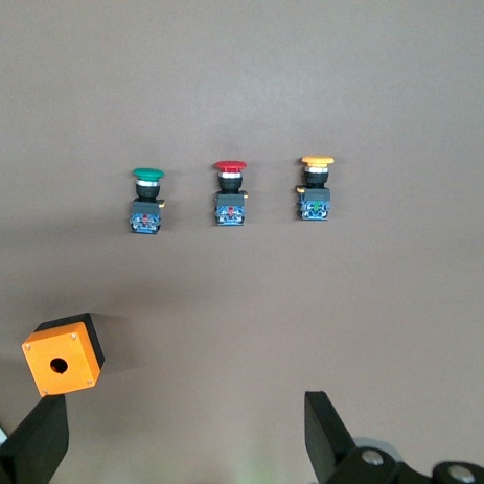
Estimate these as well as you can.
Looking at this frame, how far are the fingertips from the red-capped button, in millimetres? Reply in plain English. About 356 millimeters straight-line.
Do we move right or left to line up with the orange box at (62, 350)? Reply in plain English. For the orange box, it's left.
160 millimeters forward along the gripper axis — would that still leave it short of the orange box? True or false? True
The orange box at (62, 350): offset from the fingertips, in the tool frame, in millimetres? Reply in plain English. The gripper should go 172 millimeters to the left, 100 millimeters down and 326 millimeters forward.
